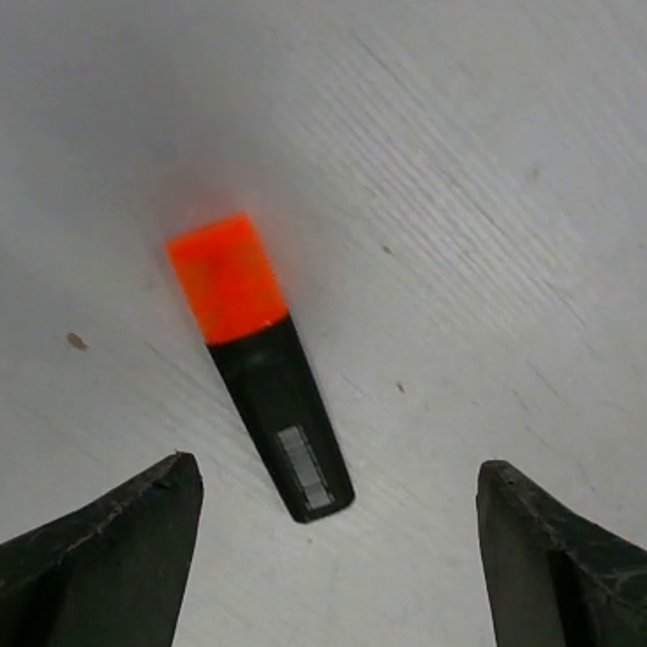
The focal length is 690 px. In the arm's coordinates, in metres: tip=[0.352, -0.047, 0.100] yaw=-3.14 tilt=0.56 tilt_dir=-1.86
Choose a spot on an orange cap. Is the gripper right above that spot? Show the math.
Orange cap: at (223, 267)
Going straight down, the gripper lands at: (304, 372)
Offset right in the picture ≈ -0.023 m
Offset up in the picture ≈ 0.033 m
Picture right, in the arm's axes = (cos(yaw), sin(yaw)) = (cos(-3.14), sin(-3.14)) = (-1.000, -0.002)
Picture up, in the arm's axes = (-sin(yaw), cos(yaw)) = (0.002, -1.000)
Move = offset right × picture right + offset up × picture up = -0.023 × (-1.000, -0.002) + 0.033 × (0.002, -1.000) = (0.023, -0.033) m
Goal = tip + move = (0.352, -0.047) + (0.023, -0.033) = (0.375, -0.080) m
Distance to move = √(0.023² + (-0.033)²) = 0.040 m
Lined up (within 0.02 m)? 0.040 ≥ 0.02, so no
